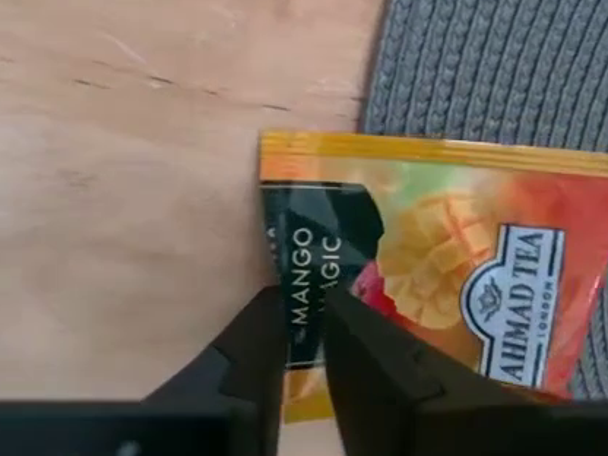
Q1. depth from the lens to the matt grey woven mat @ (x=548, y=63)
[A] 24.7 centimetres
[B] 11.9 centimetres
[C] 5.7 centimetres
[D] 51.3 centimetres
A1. B

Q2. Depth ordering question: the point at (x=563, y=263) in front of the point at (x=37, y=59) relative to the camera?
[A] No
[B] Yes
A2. A

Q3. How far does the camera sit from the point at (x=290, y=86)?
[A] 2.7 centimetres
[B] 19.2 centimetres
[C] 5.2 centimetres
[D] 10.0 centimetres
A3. D

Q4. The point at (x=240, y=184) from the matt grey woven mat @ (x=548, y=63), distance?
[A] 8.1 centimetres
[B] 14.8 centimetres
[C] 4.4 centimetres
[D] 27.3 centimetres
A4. A

